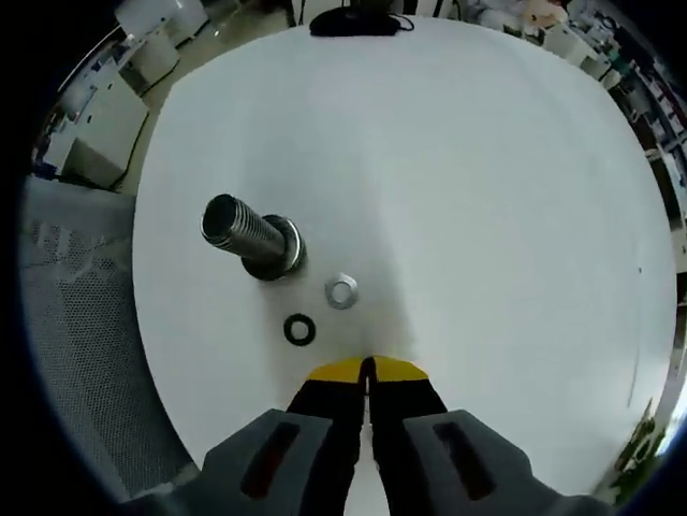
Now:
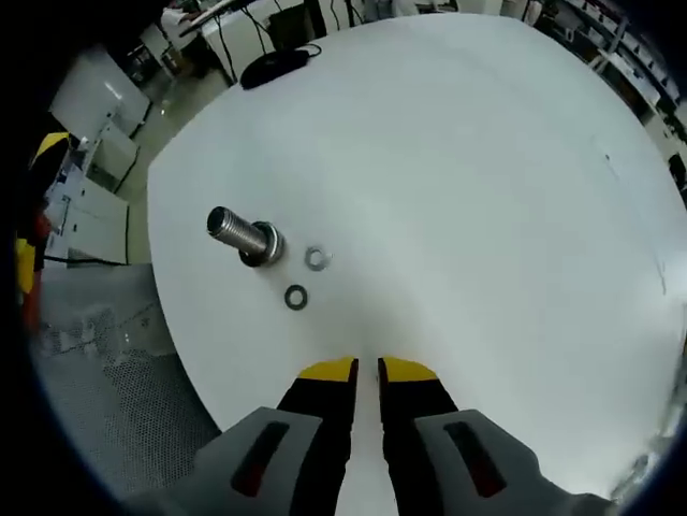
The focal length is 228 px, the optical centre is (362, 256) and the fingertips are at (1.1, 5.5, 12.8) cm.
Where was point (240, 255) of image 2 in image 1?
[244, 261]
